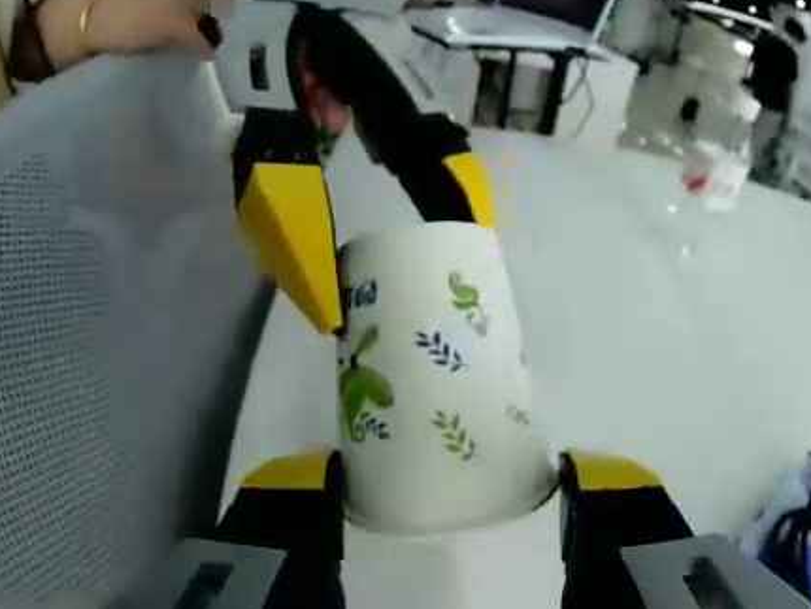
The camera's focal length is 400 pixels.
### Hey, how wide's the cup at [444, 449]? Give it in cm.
5.1 centimeters

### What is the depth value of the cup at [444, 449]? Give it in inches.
3.5 inches

